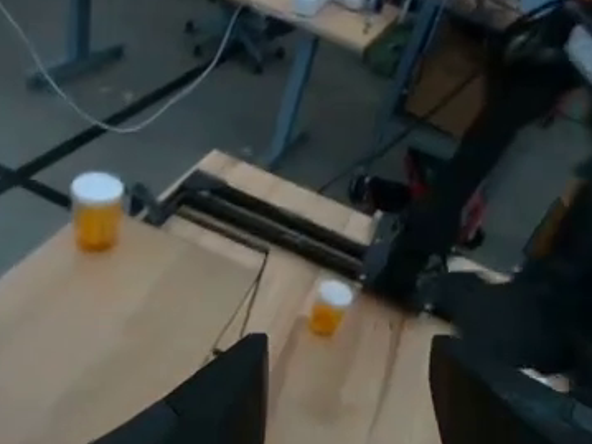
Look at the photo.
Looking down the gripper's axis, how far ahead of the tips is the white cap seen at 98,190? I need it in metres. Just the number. 0.389
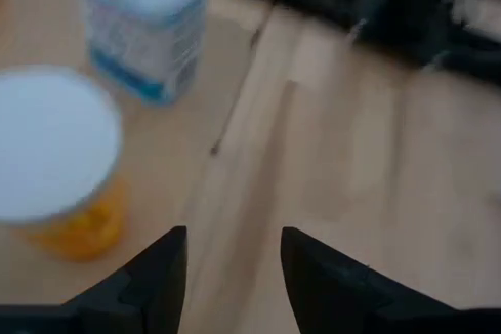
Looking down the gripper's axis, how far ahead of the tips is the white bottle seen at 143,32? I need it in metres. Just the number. 0.041
